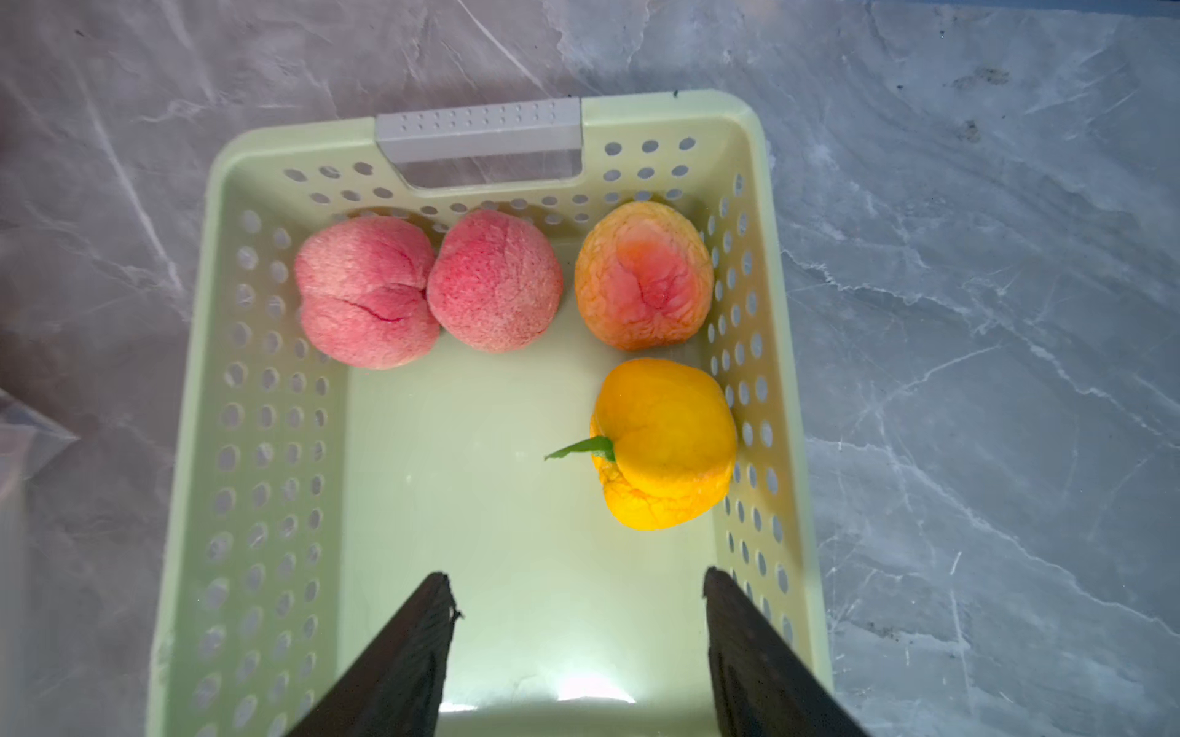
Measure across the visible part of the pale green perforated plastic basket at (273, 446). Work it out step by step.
Actual size ≈ 21.4 cm
Edges: (182, 415), (798, 412)
Apparent size = √((798 − 182)² + (415 − 412)²) = 616 px
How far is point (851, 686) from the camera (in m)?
0.194
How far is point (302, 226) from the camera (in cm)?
19.3
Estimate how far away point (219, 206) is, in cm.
15.9
